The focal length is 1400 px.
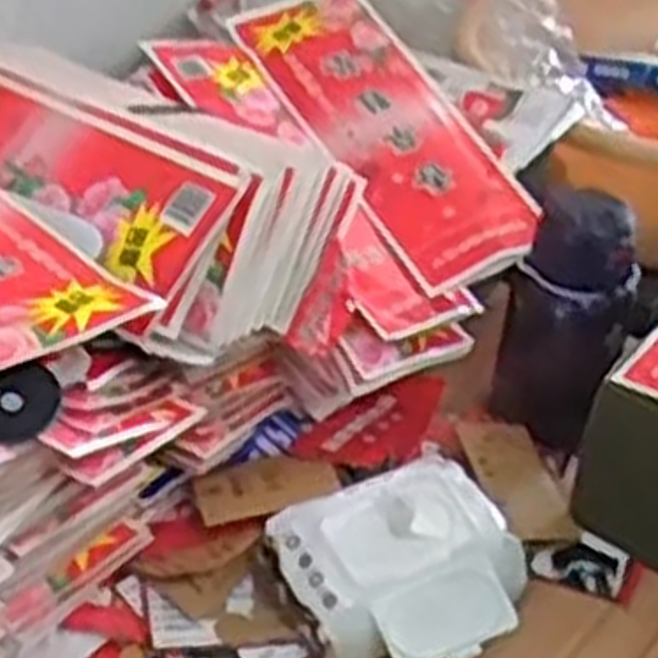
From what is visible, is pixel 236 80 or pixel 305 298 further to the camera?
pixel 236 80

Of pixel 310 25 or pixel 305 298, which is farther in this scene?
pixel 310 25

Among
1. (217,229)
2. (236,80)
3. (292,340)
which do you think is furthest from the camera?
(236,80)

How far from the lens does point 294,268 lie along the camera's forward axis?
0.925m

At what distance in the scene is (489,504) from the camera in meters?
0.919

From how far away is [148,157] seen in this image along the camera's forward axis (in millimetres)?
878

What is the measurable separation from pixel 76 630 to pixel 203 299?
0.728 feet

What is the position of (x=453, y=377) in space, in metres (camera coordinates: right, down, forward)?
(0.093, 0.037, 1.058)

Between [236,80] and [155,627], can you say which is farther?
[236,80]

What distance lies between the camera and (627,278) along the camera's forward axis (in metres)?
0.993

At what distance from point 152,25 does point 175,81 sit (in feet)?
0.678

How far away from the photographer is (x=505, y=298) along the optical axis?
102.5cm

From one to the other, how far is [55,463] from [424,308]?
0.319 m

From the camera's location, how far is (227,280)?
2.877 feet

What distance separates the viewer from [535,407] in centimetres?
106.1

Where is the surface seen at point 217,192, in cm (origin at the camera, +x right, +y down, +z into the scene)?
(-6.8, -8.2, 85.2)

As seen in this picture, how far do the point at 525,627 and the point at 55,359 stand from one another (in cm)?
35.8

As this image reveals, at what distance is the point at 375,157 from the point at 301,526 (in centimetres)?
30.7

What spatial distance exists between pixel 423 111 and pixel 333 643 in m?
0.435

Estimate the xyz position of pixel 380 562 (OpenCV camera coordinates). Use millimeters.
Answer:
(32, 146, 873)

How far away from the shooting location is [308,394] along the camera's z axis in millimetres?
1012

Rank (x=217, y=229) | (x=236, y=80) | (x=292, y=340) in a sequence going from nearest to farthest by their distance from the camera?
(x=217, y=229)
(x=292, y=340)
(x=236, y=80)

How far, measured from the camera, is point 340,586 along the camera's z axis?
868 mm
